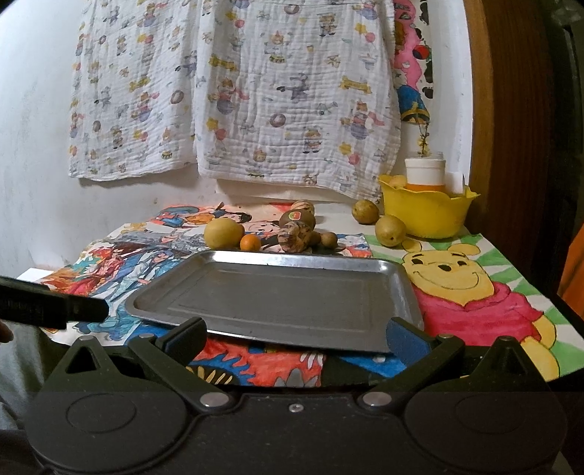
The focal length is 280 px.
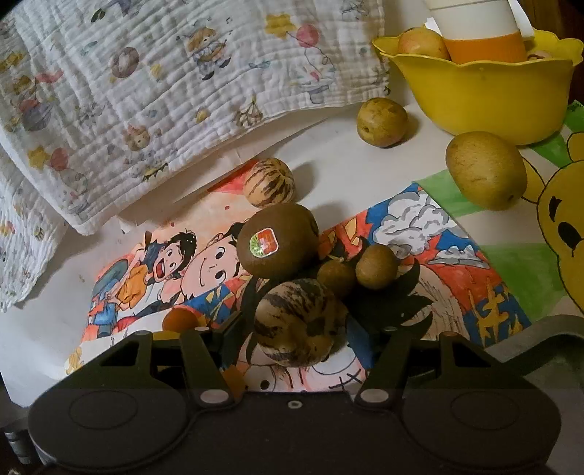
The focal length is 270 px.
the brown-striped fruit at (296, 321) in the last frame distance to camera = 13.8 centimetres
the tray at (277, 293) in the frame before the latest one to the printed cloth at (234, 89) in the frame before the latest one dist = 48.6 centimetres
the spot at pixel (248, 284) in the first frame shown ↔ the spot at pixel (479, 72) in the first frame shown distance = 62.2 centimetres
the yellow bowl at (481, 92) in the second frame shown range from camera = 13.7 centimetres
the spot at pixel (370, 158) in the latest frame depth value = 26.6 centimetres
